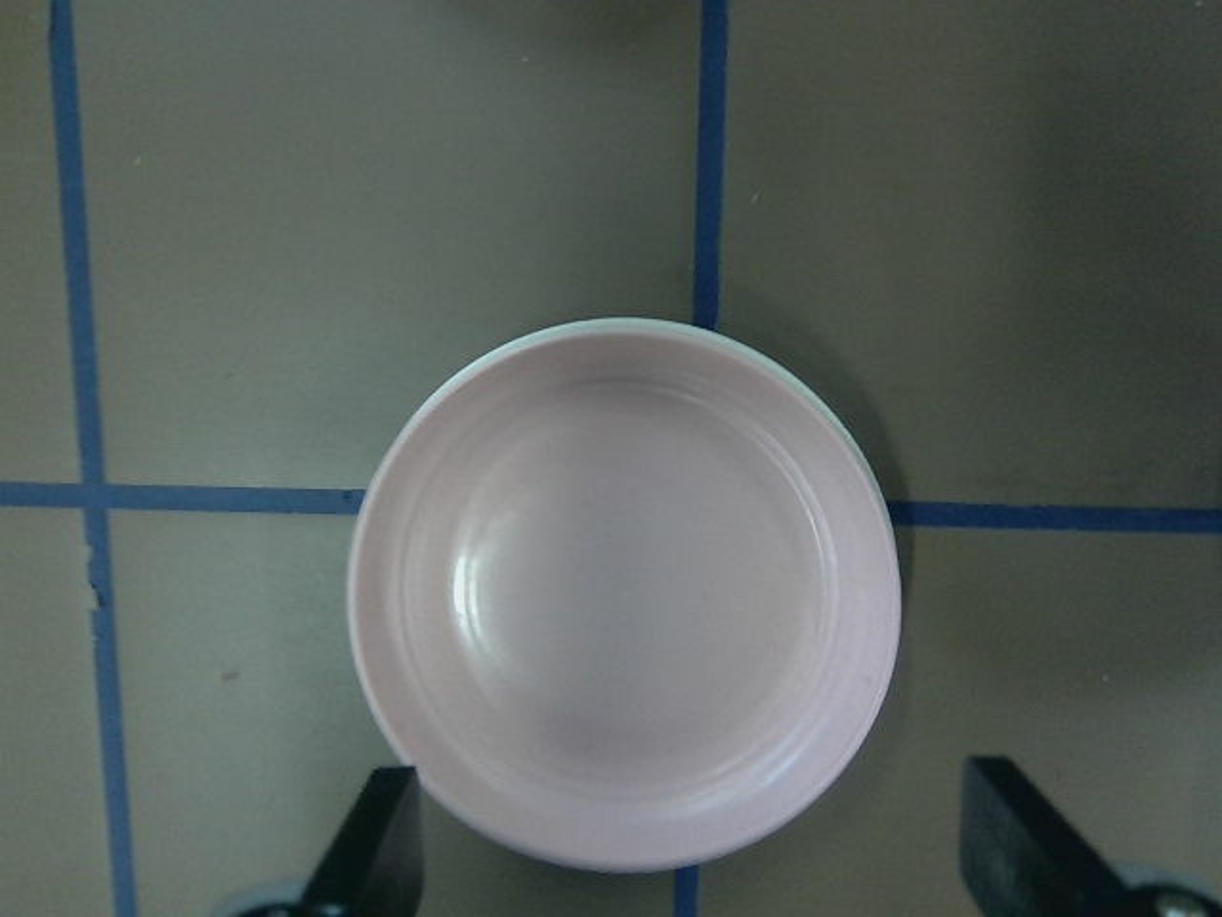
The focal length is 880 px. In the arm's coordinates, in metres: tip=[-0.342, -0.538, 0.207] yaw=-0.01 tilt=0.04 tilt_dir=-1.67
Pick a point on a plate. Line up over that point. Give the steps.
Plate: at (625, 581)
Where the gripper would land: (648, 528)
Gap right in the picture ≈ -0.010 m
Gap up in the picture ≈ -0.023 m
Picture right, in the arm's axes = (cos(yaw), sin(yaw)) = (cos(-0.01), sin(-0.01)) = (1.000, -0.010)
Picture up, in the arm's axes = (-sin(yaw), cos(yaw)) = (0.010, 1.000)
Move = gap right · picture right + gap up · picture up = -0.010 · (1.000, -0.010) + (-0.023) · (0.010, 1.000) = (-0.010, -0.023) m
Target = tip + move = (-0.342, -0.538) + (-0.010, -0.023) = (-0.352, -0.561) m
Length of the move = √((-0.010)² + (-0.023)²) = 0.025 m
Lined up to begin with (within 0.02 m)? 0.025 ≥ 0.02, so no
